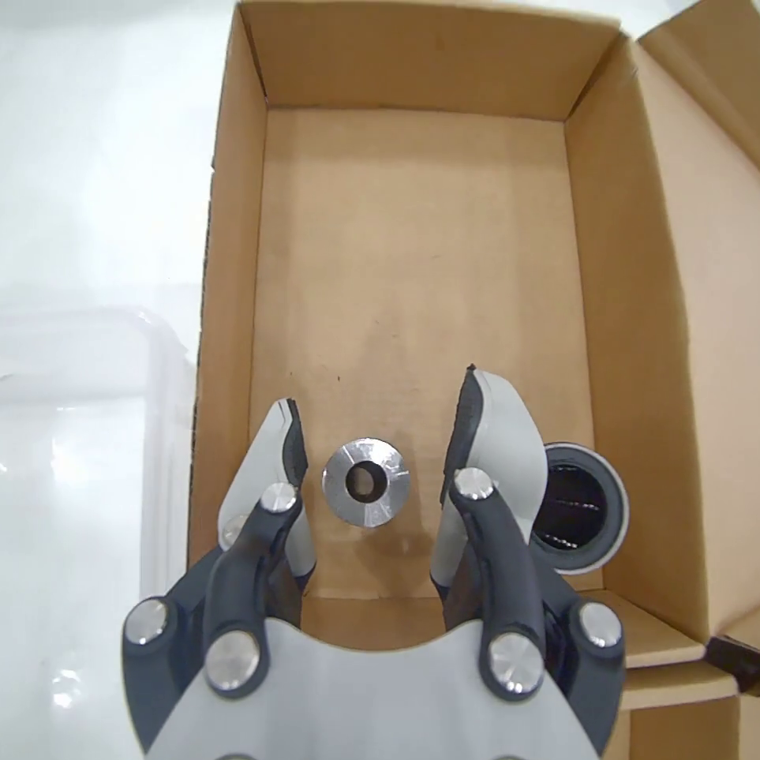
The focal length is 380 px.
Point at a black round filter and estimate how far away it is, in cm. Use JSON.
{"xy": [581, 522], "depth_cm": 15.0}
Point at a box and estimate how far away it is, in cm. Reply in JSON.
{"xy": [605, 221], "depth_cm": 20.9}
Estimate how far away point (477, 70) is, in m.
0.21
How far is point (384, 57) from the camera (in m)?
0.21
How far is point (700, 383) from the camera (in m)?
0.16
